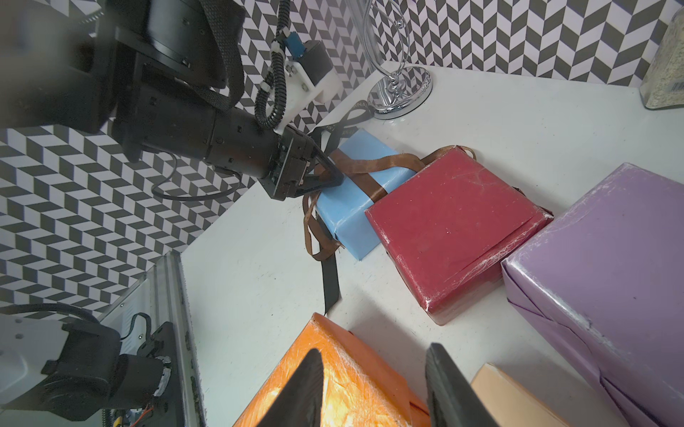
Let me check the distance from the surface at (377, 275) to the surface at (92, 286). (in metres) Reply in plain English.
Close to 0.638 metres.

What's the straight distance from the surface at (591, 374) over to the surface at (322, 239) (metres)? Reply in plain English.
Straight line: 0.303 metres.

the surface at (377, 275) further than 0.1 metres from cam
yes

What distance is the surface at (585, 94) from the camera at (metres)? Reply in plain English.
Somewhere near 0.352 metres.

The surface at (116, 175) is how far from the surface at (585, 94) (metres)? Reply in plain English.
Around 0.814 metres, point to point.

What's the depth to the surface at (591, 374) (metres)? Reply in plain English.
The depth is 0.181 metres.

